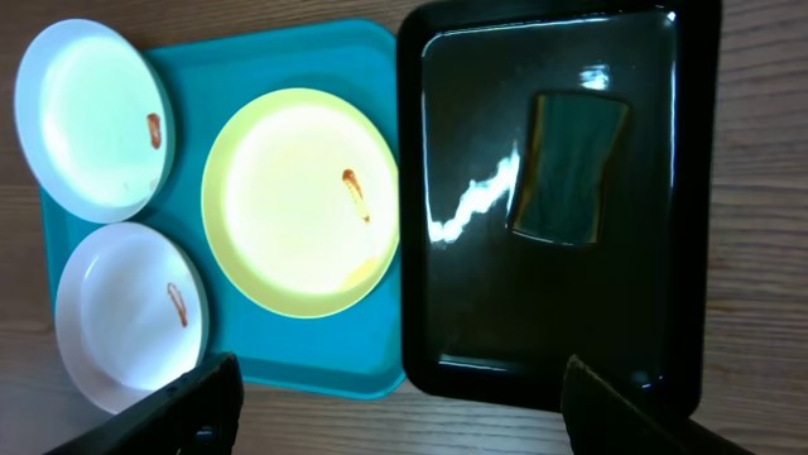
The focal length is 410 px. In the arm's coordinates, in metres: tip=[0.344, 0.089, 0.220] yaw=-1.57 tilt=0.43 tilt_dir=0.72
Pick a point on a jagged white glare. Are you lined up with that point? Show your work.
Jagged white glare: pixel (477, 200)
Where the gripper would land: (488, 243)
Error right in the image ≈ -0.008 m
Error up in the image ≈ 0.032 m
Image right, in the arm's axes = (cos(yaw), sin(yaw)) = (cos(-1.57), sin(-1.57)) = (0.001, -1.000)
Image up, in the arm's axes = (-sin(yaw), cos(yaw)) = (1.000, 0.001)
Move = error right · image right + error up · image up = -0.008 · (0.001, -1.000) + 0.032 · (1.000, 0.001) = (0.032, 0.008) m
New position = tip + move = (0.344, 0.089) + (0.032, 0.008) = (0.376, 0.097) m
Distance to move = √(0.032² + 0.008²) = 0.033 m
Lined up (within 0.02 m)? 0.033 ≥ 0.02, so no
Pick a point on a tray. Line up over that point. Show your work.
Tray: pixel (321, 358)
Where the gripper would land: (488, 243)
Error right in the image ≈ -0.142 m
Error up in the image ≈ -0.111 m
Image right, in the arm's axes = (cos(yaw), sin(yaw)) = (cos(-1.57), sin(-1.57)) = (0.001, -1.000)
Image up, in the arm's axes = (-sin(yaw), cos(yaw)) = (1.000, 0.001)
Move = error right · image right + error up · image up = -0.142 · (0.001, -1.000) + (-0.111) · (1.000, 0.001) = (-0.111, 0.142) m
New position = tip + move = (0.344, 0.089) + (-0.111, 0.142) = (0.233, 0.231) m
Distance to move = √((-0.111)² + 0.142²) = 0.180 m
Lined up before moving (within 0.02 m)? 0.180 ≥ 0.02, so no
